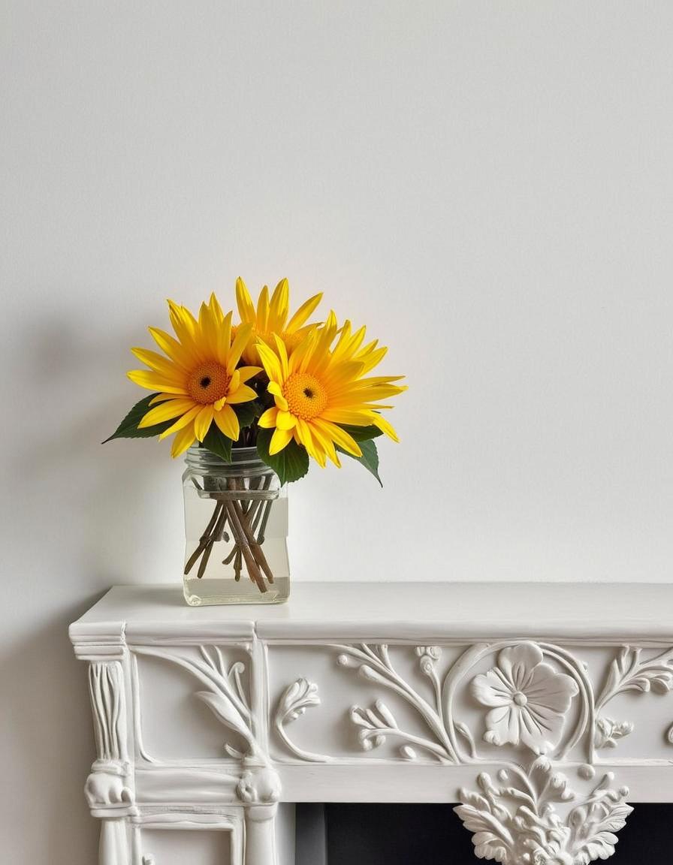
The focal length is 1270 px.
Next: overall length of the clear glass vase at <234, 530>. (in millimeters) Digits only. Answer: 135
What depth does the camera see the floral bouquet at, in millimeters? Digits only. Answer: 1104
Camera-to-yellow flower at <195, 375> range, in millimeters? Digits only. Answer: 1079
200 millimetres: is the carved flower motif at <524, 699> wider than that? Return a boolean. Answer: false
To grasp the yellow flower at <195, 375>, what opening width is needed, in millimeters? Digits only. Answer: 107
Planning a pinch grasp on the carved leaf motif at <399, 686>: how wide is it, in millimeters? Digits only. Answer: 98
